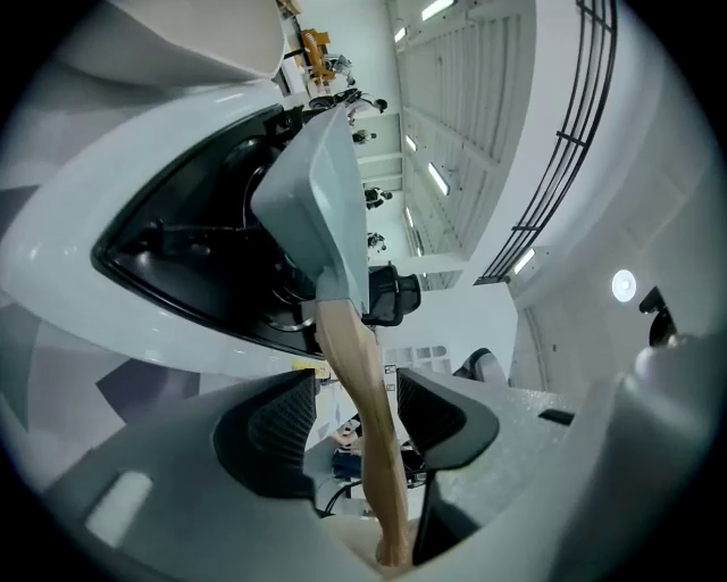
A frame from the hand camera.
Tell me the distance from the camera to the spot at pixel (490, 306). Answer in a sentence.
From the lens, the spot at pixel (490, 306) is about 3.04 m away.
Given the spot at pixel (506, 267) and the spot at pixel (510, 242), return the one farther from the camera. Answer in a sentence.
In terms of distance to the camera, between the spot at pixel (506, 267) and the spot at pixel (510, 242) the larger belongs to the spot at pixel (506, 267).
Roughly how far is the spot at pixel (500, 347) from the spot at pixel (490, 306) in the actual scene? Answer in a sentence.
The straight-line distance between the spot at pixel (500, 347) and the spot at pixel (490, 306) is 0.85 m.
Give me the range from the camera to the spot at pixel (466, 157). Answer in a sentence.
The range from the camera to the spot at pixel (466, 157) is 2.22 m.
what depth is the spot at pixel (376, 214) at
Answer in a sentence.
The spot at pixel (376, 214) appears at a camera distance of 5.22 m.
